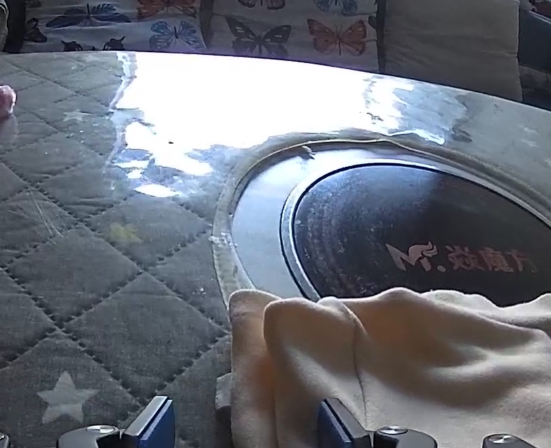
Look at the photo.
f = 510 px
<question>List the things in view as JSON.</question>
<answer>["table", "quilted grey table cover", "round black panel", "cream cloth", "butterfly-patterned fabric", "gripper fingers"]</answer>
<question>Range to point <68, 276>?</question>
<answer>23.3 centimetres</answer>
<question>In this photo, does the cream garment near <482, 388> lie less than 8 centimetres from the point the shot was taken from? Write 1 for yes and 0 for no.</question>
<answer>0</answer>
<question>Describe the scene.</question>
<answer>A table with a grey quilted, star-patterned cover has a dark panel with a logo set into it, and a cream cloth lies partly over the panel. Bright light reflects off the shiny surface, and fabric with butterflies is visible behind the table. Parts of a gripper show at the bottom edge.</answer>
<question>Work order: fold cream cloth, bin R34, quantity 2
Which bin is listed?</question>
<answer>The bin listed is R34.</answer>
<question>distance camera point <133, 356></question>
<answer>20.1 centimetres</answer>
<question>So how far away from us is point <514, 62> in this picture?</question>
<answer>184.4 centimetres</answer>
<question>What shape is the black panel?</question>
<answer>The black panel is round.</answer>
